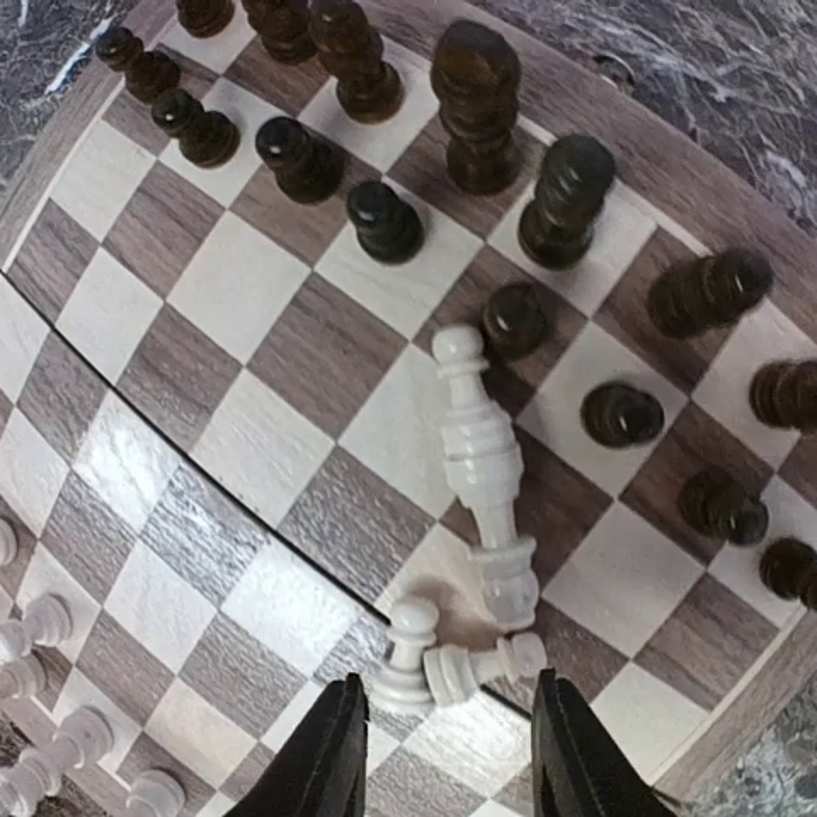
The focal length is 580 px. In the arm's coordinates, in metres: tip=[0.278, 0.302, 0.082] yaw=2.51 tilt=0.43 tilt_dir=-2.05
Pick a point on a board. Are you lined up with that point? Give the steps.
Board: pixel (188, 390)
Spot straight below the gripper: (462, 617)
Offset right in the image ≈ -0.071 m
Offset up in the image ≈ 0.057 m
Image right, in the arm's axes = (cos(yaw), sin(yaw)) = (cos(2.51), sin(2.51)) = (-0.807, 0.590)
Image up, in the arm's axes = (-sin(yaw), cos(yaw)) = (-0.590, -0.807)
Move = offset right × image right + offset up × image up = -0.071 × (-0.807, 0.590) + 0.057 × (-0.590, -0.807) = (0.024, -0.088) m
New position = tip + move = (0.278, 0.302) + (0.024, -0.088) = (0.302, 0.214) m
Distance to move = √(0.024² + (-0.088)²) = 0.091 m
Lined up (within 0.02 m)? 0.091 ≥ 0.02, so no
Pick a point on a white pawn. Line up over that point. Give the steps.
White pawn: pixel (400, 690)
Spot straight below the gripper: (462, 617)
Offset right in the image ≈ -0.014 m
Offset up in the image ≈ -0.014 m
Image right, in the arm's axes = (cos(yaw), sin(yaw)) = (cos(2.51), sin(2.51)) = (-0.807, 0.590)
Image up, in the arm's axes = (-sin(yaw), cos(yaw)) = (-0.590, -0.807)
Move = offset right × image right + offset up × image up = -0.014 × (-0.807, 0.590) + (-0.014) × (-0.590, -0.807) = (0.020, 0.003) m
New position = tip + move = (0.278, 0.302) + (0.020, 0.003) = (0.298, 0.305) m
Distance to move = √(0.020² + 0.003²) = 0.02022 m
Already lined up (within 0.02 m)? 0.02022 ≥ 0.02, so no
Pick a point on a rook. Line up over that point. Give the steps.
Rook: pixel (574, 182)
Spot straight below the gripper: (462, 617)
Offset right in the image ≈ 0.022 m
Offset up in the image ≈ 0.089 m
Image right, in the arm's axes = (cos(yaw), sin(yaw)) = (cos(2.51), sin(2.51)) = (-0.807, 0.590)
Image up, in the arm's axes = (-sin(yaw), cos(yaw)) = (-0.590, -0.807)
Move = offset right × image right + offset up × image up = 0.022 × (-0.807, 0.590) + 0.089 × (-0.590, -0.807) = (-0.070, -0.059) m
New position = tip + move = (0.278, 0.302) + (-0.070, -0.059) = (0.208, 0.243) m
Distance to move = √((-0.070)² + (-0.059)²) = 0.092 m
Already lined up (within 0.02 m)? 0.092 ≥ 0.02, so no
